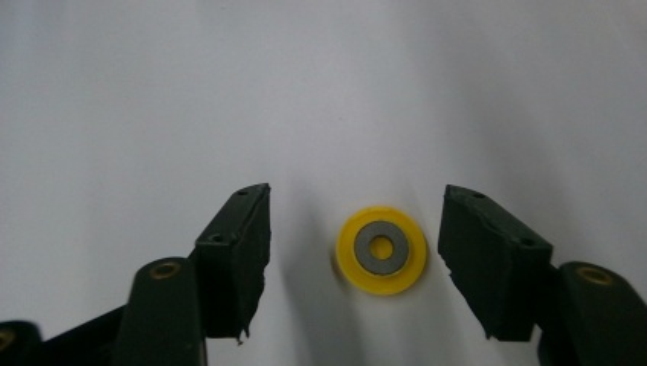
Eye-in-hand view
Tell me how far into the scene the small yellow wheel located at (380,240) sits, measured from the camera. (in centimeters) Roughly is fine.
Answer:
around 11 centimeters
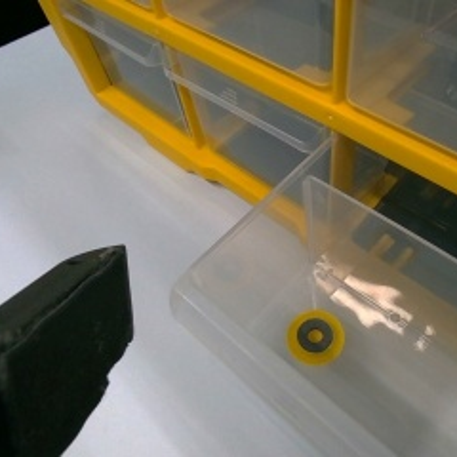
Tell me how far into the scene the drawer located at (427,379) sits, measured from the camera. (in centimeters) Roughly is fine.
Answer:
around 22 centimeters
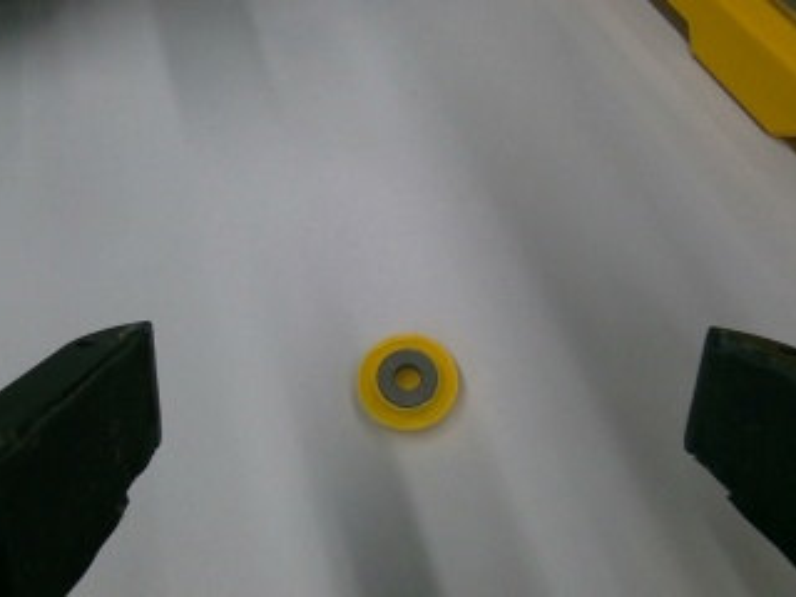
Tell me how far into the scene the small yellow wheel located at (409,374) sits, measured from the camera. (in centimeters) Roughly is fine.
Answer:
around 16 centimeters
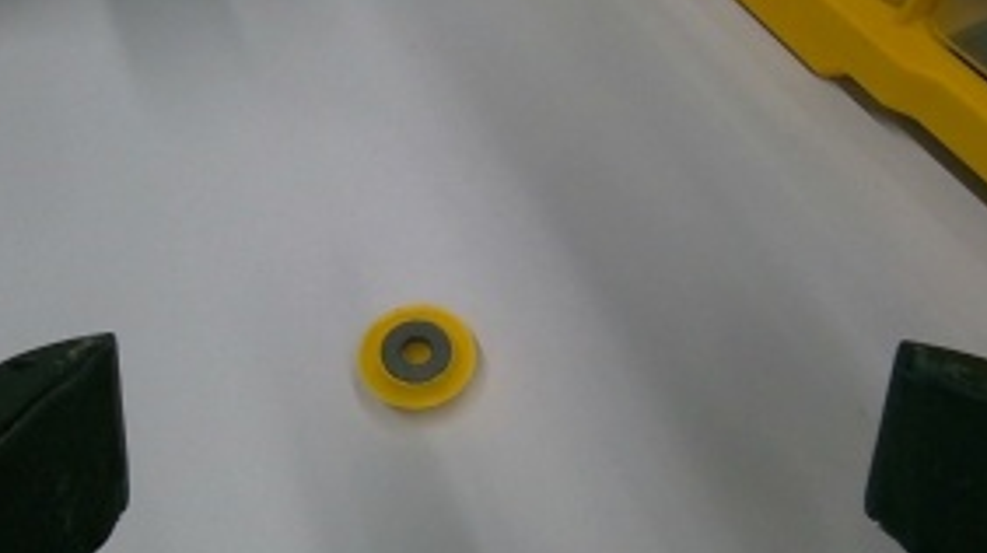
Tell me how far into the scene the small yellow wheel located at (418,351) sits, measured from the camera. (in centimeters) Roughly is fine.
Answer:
around 20 centimeters
